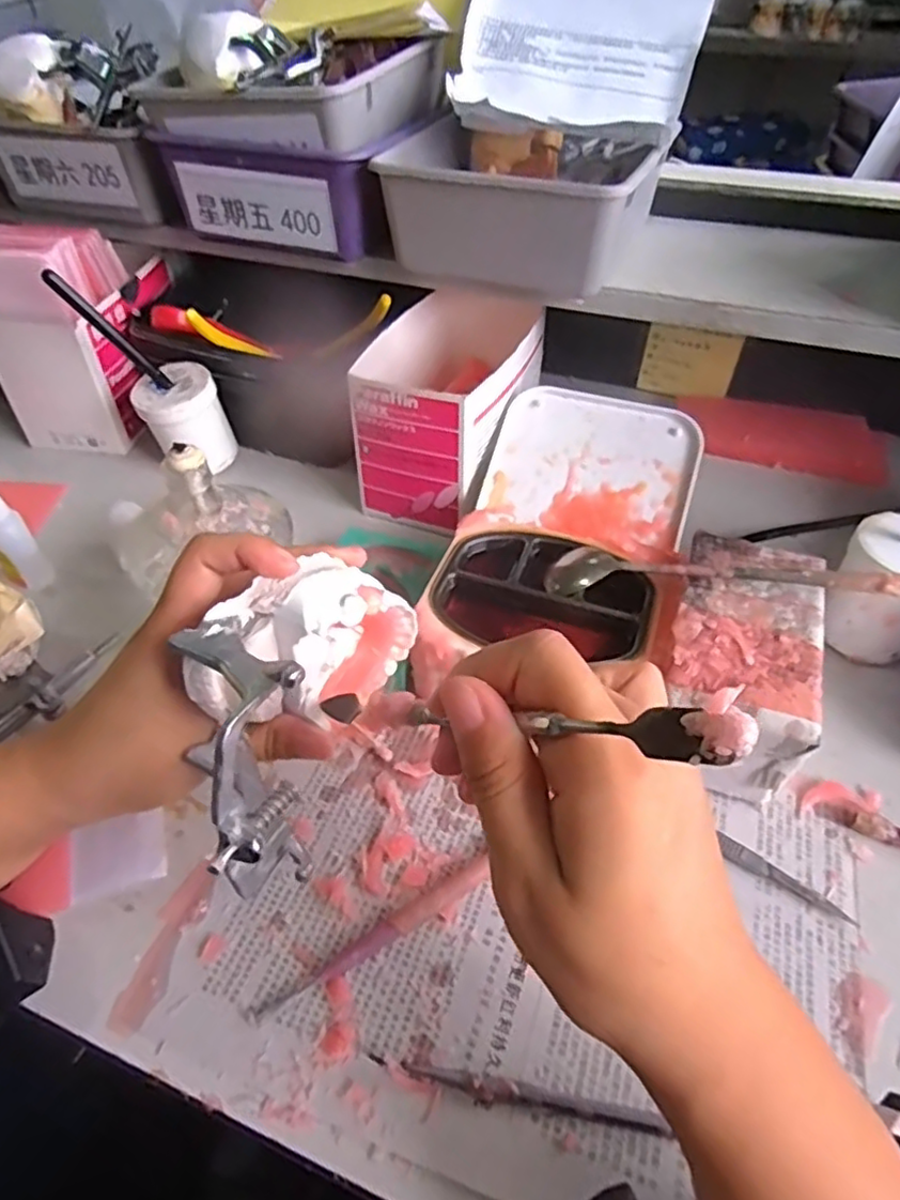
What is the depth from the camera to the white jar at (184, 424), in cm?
49.6
